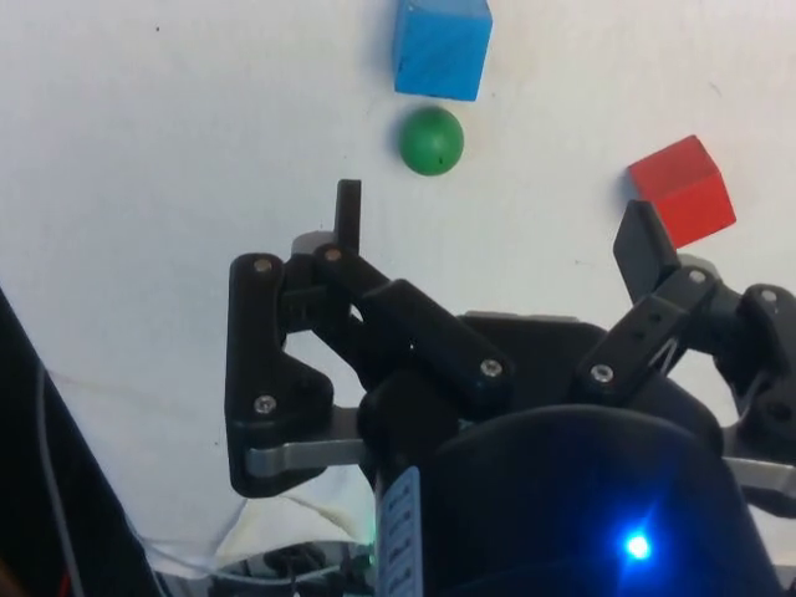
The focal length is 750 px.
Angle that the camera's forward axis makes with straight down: 41°
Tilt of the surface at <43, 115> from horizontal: 0°
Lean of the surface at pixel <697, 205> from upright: 86°
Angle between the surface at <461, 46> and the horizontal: 3°
